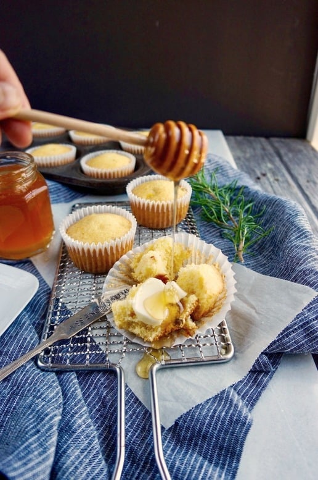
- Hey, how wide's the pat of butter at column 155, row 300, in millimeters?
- 39 mm
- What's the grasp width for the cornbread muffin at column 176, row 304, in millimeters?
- 87 mm
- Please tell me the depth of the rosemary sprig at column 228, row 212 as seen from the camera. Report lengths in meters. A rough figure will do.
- 0.61 m
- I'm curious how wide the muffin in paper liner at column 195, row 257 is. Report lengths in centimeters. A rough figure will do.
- 11 cm
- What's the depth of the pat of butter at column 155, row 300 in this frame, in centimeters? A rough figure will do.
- 46 cm
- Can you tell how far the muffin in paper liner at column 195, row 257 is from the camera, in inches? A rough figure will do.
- 21 in
